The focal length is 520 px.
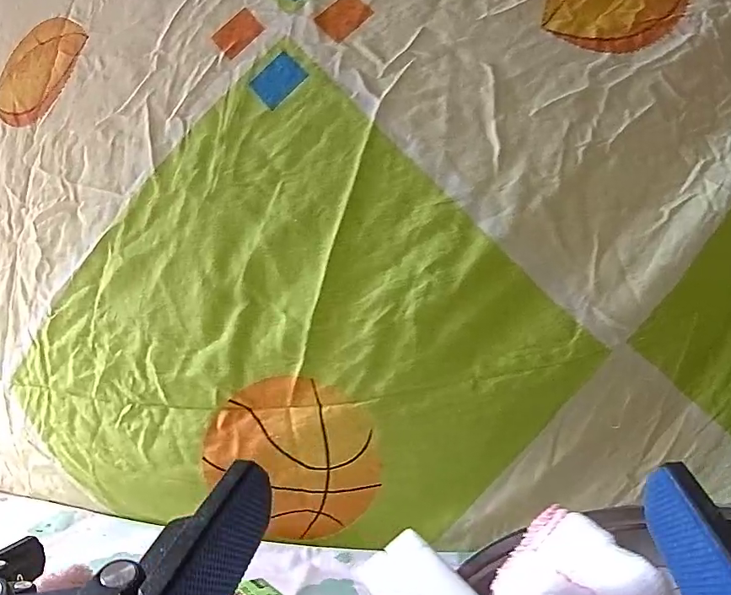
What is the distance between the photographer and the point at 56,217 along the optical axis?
41.6 cm

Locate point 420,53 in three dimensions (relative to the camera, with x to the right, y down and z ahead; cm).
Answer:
(3.6, -18.6, 36.3)

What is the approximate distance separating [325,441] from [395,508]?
8.0 centimetres

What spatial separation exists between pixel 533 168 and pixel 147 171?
306 mm

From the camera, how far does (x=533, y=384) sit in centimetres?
35.8

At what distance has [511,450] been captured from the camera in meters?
0.372

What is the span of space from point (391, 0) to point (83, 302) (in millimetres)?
357

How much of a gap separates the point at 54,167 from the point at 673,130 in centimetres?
53.9

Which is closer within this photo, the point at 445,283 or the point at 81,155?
the point at 445,283

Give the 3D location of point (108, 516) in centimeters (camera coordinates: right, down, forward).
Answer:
(-26.8, 21.1, 44.2)

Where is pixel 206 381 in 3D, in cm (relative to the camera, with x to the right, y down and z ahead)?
(-12.5, 6.3, 38.7)

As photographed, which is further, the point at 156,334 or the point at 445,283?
the point at 156,334

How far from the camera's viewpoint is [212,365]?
38.5cm

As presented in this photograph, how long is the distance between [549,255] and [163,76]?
35.3cm

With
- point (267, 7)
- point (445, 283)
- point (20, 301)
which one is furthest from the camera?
point (20, 301)

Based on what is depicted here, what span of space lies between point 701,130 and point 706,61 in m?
0.066

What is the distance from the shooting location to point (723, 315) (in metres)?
0.344

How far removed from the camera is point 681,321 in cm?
34.5

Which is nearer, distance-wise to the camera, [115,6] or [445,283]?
[445,283]

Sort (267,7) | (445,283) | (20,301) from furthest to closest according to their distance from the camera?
(20,301), (267,7), (445,283)

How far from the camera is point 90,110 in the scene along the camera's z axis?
0.413m

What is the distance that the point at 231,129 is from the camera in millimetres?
385

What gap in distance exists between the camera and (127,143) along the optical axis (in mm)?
403
